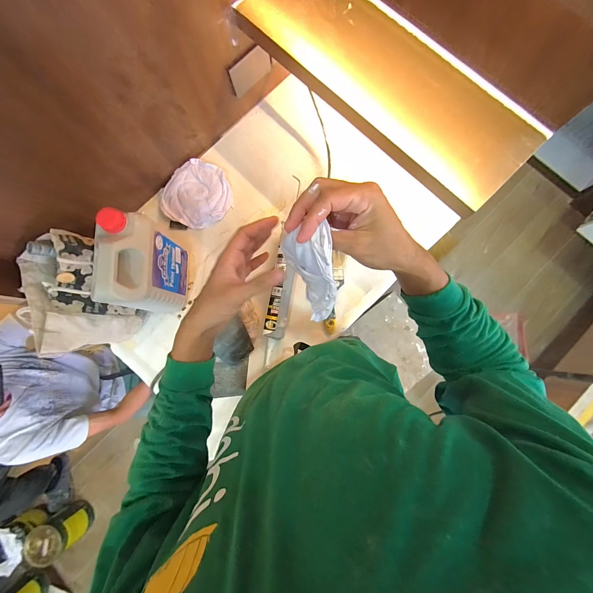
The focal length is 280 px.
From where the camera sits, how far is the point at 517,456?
0.639ft

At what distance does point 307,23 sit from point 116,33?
33.4 centimetres

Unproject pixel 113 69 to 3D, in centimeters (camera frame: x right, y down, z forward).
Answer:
(-30.8, -38.2, 46.8)

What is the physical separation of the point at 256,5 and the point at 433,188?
480mm

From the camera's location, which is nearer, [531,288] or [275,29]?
[275,29]

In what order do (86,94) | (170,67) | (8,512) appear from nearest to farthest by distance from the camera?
(86,94)
(170,67)
(8,512)

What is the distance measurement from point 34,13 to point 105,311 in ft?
1.59

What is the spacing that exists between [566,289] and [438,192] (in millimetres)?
1262

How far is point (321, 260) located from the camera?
0.906 ft

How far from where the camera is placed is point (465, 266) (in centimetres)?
138.5

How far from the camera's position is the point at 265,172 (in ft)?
2.51

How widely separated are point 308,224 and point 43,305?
61.7 cm

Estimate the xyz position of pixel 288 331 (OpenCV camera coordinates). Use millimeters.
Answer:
(-19, 87, 694)

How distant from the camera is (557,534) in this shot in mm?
153

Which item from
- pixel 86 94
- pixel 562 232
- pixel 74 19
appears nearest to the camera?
pixel 74 19

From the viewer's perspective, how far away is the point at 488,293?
55.29 inches

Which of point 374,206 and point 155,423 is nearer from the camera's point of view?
point 374,206

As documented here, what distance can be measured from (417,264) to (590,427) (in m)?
1.27

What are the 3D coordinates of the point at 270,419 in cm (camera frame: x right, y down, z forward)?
(-3.1, 14.7, 33.3)

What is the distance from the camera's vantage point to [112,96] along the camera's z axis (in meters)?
0.50

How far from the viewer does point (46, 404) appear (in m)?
0.82

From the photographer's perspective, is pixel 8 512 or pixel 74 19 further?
pixel 8 512

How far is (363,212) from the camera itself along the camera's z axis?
0.882ft
